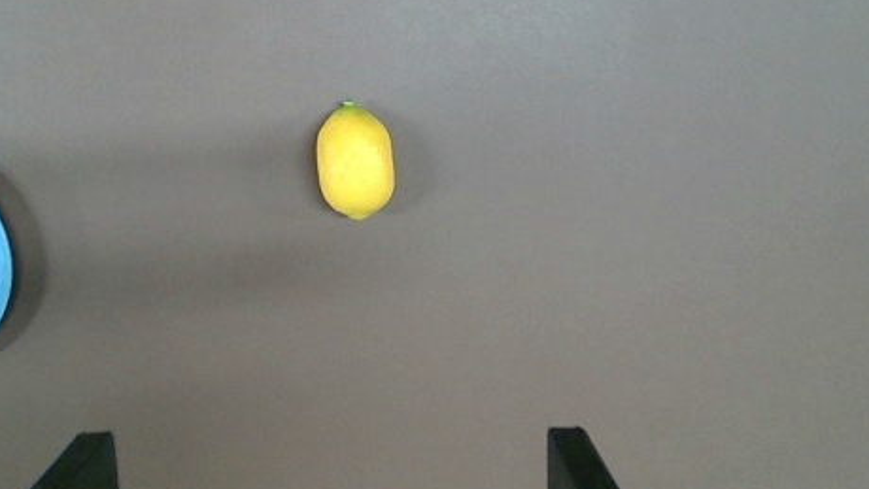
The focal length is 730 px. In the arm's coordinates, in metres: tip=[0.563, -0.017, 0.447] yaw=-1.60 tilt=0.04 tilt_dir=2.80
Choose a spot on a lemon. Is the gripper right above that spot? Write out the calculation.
Lemon: at (354, 151)
Spot straight below the gripper: (368, 175)
Error right in the image ≈ -0.010 m
Error up in the image ≈ 0.017 m
Image right, in the arm's axes = (cos(yaw), sin(yaw)) = (cos(-1.60), sin(-1.60)) = (-0.029, -1.000)
Image up, in the arm's axes = (-sin(yaw), cos(yaw)) = (1.000, -0.029)
Move = error right × image right + error up × image up = -0.010 × (-0.029, -1.000) + 0.017 × (1.000, -0.029) = (0.017, 0.010) m
Goal = tip + move = (0.563, -0.017) + (0.017, 0.010) = (0.580, -0.007) m
Distance to move = √(0.017² + 0.010²) = 0.01972 m
Lined up (within 0.02 m)? 0.01972 < 0.02, so yes
